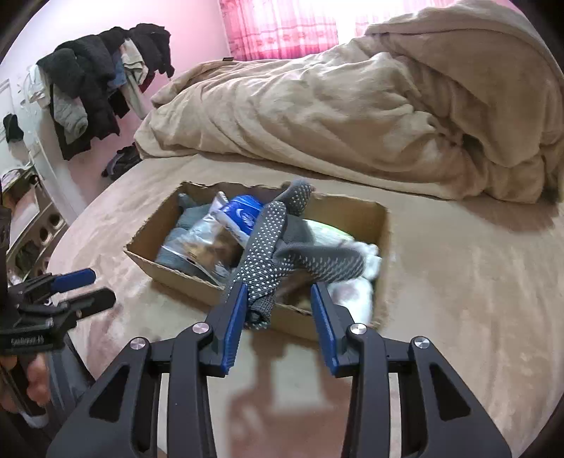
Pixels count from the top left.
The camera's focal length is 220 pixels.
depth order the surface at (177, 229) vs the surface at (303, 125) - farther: the surface at (303, 125)
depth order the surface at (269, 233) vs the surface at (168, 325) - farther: the surface at (168, 325)
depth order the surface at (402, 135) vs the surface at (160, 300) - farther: the surface at (402, 135)
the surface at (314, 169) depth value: 35.8 centimeters
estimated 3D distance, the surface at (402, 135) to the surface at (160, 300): 39.6 centimeters
